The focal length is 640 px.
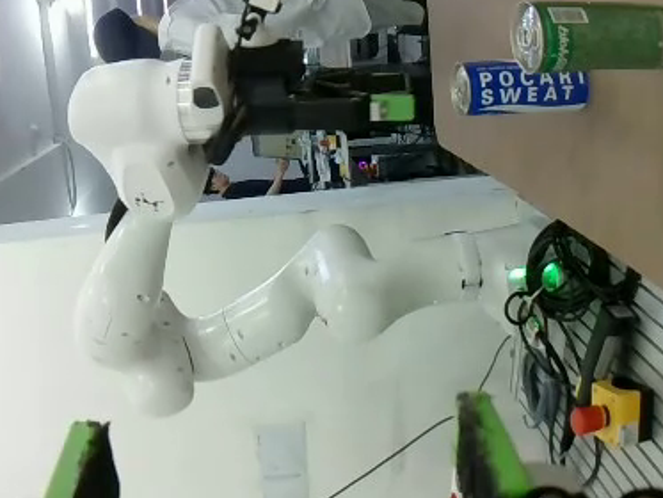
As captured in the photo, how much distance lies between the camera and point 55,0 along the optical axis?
3.90 meters

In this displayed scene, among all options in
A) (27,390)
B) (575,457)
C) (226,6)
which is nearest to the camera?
(575,457)

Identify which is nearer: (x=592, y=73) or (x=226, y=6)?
(x=592, y=73)

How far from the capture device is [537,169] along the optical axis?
738mm

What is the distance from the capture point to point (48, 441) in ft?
6.82

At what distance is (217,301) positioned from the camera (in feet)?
6.60

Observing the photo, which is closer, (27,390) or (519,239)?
(519,239)

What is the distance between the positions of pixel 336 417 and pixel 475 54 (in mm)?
1562

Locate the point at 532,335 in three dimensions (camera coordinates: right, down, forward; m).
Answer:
(0.338, 0.144, 1.032)

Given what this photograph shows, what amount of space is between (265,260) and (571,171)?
142.6 centimetres

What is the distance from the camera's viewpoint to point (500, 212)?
207.6 cm

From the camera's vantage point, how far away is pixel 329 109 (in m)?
0.57

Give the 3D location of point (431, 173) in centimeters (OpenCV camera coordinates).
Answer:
(61.2, -46.1, 386.0)

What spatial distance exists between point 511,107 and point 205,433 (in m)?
1.84

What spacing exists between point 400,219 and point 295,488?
1057mm

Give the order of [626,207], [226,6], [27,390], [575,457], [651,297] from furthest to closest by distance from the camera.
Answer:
[27,390] > [226,6] > [575,457] > [651,297] > [626,207]

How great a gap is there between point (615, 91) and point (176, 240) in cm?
159.4

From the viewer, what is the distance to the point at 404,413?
219.2 cm

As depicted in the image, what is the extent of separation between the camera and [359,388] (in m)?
2.15

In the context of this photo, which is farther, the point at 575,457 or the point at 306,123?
the point at 575,457

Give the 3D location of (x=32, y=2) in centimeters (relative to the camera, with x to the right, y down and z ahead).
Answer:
(-184.9, -154.4, 348.4)

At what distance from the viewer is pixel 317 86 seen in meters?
0.58

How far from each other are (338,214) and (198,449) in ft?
3.17
